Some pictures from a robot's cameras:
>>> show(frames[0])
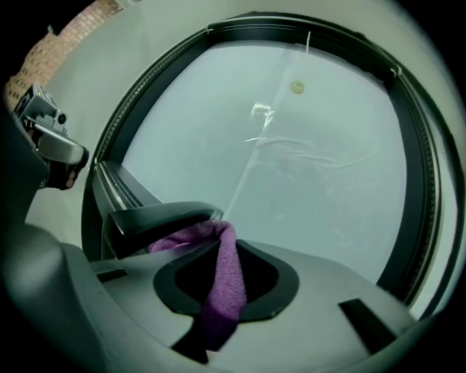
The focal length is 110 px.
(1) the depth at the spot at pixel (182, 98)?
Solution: ~25.2cm
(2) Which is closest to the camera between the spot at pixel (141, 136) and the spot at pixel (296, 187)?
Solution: the spot at pixel (296, 187)
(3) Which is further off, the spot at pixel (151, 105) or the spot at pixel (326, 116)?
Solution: the spot at pixel (151, 105)
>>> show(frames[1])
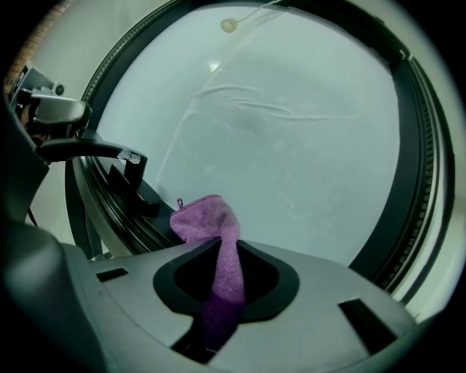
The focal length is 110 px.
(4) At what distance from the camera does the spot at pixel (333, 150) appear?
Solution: ~11.5cm
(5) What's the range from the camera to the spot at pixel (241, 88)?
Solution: ~12.6cm
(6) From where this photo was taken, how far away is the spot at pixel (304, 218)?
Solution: ~13.3cm
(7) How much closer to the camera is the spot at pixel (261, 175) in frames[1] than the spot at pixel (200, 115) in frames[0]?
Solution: 8.4cm
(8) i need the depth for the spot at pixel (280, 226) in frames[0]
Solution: ~15.4cm
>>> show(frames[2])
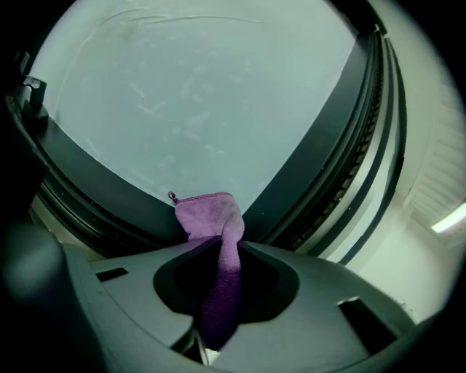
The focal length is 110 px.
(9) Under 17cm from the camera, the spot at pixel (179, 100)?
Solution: yes
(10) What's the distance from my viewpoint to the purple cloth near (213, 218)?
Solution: ~11.5cm
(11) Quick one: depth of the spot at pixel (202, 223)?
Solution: ~11.3cm
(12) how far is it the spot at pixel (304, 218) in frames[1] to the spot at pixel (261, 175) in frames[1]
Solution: ~8.6cm
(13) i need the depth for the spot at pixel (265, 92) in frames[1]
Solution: ~12.2cm
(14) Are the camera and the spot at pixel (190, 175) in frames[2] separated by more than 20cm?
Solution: no
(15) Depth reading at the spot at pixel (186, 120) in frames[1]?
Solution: ~14.4cm
